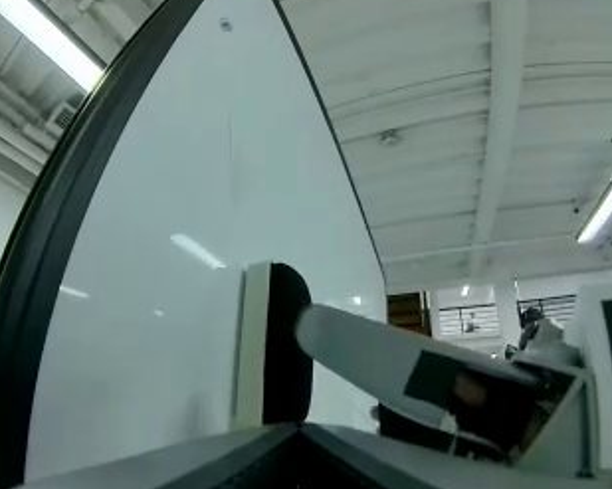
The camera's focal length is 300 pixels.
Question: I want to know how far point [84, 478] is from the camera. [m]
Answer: It's roughly 0.049 metres from the lens.

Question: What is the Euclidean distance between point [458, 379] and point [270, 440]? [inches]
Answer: Around 2.8 inches, point to point.

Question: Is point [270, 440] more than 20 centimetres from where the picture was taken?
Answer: No.

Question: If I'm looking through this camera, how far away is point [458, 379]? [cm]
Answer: Its depth is about 9.7 centimetres.

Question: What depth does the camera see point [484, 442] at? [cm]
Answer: Estimated at 8.7 centimetres.

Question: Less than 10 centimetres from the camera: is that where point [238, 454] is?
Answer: Yes.

